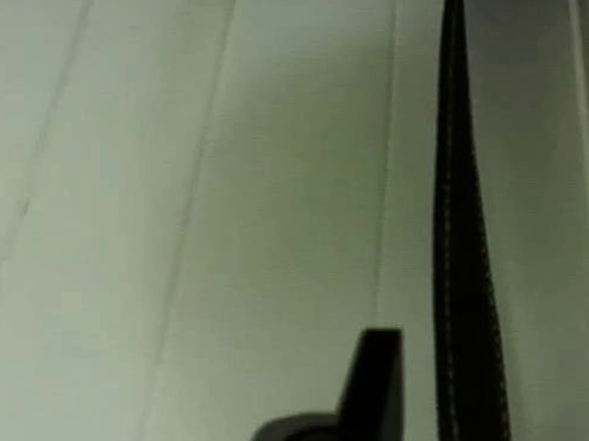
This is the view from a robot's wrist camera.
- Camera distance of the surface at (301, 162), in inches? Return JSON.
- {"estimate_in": 14.4}
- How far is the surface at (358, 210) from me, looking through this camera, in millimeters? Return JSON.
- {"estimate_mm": 339}
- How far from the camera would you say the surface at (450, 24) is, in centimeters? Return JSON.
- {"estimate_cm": 36.6}
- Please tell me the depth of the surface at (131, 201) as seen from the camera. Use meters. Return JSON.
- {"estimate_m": 0.392}
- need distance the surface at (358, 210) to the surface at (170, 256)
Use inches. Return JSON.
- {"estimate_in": 3.1}
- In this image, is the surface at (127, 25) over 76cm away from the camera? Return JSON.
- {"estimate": false}
